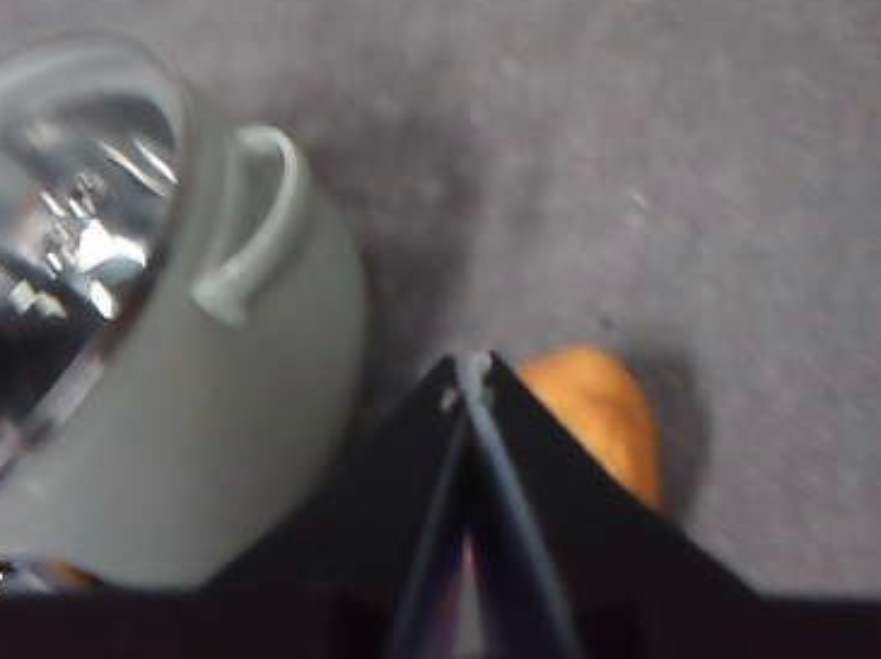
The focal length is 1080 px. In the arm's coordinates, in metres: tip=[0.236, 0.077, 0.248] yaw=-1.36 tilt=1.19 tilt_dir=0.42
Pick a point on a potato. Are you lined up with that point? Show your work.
Potato: at (592, 418)
Spot straight below the gripper: below the picture
Gap right in the picture ≈ -0.047 m
Gap up in the picture ≈ 0.108 m
Picture right, in the arm's axes = (cos(yaw), sin(yaw)) = (cos(-1.36), sin(-1.36)) = (0.209, -0.978)
Picture up, in the arm's axes = (-sin(yaw), cos(yaw)) = (0.978, 0.209)
Move = gap right × picture right + gap up × picture up = -0.047 × (0.209, -0.978) + 0.108 × (0.978, 0.209) = (0.096, 0.069) m
Goal = tip + move = (0.236, 0.077) + (0.096, 0.069) = (0.332, 0.146) m
Distance to move = √(0.096² + 0.069²) = 0.118 m
Lined up (within 0.02 m)? 0.118 ≥ 0.02, so no
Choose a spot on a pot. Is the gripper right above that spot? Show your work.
Pot: at (44, 322)
Spot straight below the gripper: below the picture
Gap right in the picture ≈ -0.302 m
Gap up in the picture ≈ 0.222 m
Picture right, in the arm's axes = (cos(yaw), sin(yaw)) = (cos(-1.36), sin(-1.36)) = (0.209, -0.978)
Picture up, in the arm's axes = (-sin(yaw), cos(yaw)) = (0.978, 0.209)
Move = gap right × picture right + gap up × picture up = -0.302 × (0.209, -0.978) + 0.222 × (0.978, 0.209) = (0.154, 0.342) m
Goal = tip + move = (0.236, 0.077) + (0.154, 0.342) = (0.390, 0.419) m
Distance to move = √(0.154² + 0.342²) = 0.375 m
Lined up (within 0.02 m)? 0.375 ≥ 0.02, so no
